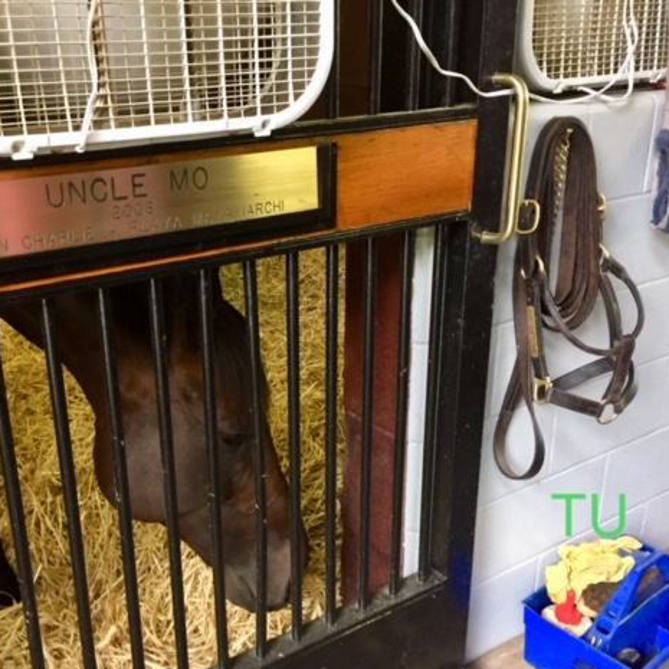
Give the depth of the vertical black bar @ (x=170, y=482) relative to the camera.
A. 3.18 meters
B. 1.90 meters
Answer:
B
